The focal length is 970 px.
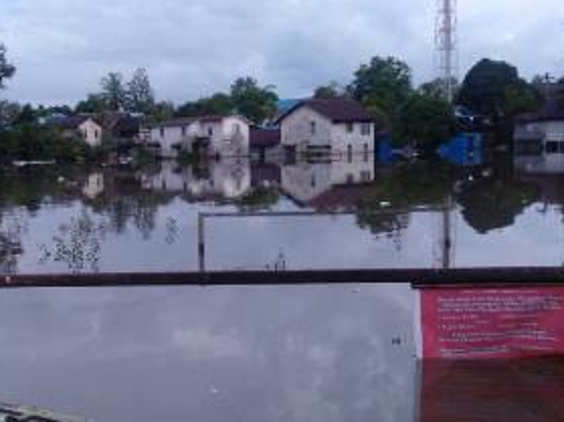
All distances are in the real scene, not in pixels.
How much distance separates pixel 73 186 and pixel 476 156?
33.9 meters

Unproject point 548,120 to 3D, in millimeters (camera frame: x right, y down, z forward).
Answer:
(19626, -6658, 75132)

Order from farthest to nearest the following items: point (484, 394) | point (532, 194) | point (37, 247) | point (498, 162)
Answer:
point (498, 162)
point (532, 194)
point (37, 247)
point (484, 394)

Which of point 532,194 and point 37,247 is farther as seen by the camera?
point 532,194

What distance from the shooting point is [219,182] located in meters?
44.8

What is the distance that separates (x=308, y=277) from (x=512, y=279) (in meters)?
1.78

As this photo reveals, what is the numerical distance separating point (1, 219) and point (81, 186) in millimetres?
16195

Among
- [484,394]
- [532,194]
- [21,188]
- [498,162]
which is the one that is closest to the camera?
[484,394]

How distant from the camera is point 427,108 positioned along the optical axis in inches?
2713

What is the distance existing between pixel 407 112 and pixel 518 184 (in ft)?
116

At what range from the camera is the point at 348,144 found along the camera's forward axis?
260ft

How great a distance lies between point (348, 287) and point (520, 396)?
5365 millimetres

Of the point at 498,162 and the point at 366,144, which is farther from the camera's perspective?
the point at 366,144

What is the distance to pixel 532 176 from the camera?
40972 mm

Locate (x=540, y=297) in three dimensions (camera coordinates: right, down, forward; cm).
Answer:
(229, 78, 892)

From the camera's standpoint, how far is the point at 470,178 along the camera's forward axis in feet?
134

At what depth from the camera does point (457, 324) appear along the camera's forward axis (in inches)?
358

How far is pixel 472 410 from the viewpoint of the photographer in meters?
7.85

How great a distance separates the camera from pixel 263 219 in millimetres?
24016

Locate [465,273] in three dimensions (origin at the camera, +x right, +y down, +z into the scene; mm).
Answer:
(1580, 549, 8613)

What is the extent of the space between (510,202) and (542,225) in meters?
6.14

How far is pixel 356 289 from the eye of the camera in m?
13.2
